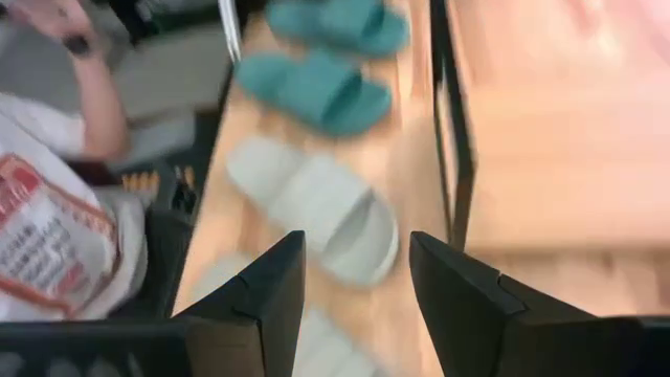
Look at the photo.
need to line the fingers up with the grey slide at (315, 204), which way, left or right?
Left.

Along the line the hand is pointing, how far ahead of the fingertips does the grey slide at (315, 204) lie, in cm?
22.3 cm.

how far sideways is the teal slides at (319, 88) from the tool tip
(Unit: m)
Left by 0.028 m.

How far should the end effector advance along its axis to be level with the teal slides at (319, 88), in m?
0.358 m.

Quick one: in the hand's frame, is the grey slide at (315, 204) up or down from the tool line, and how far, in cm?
Down by 8.4 cm.

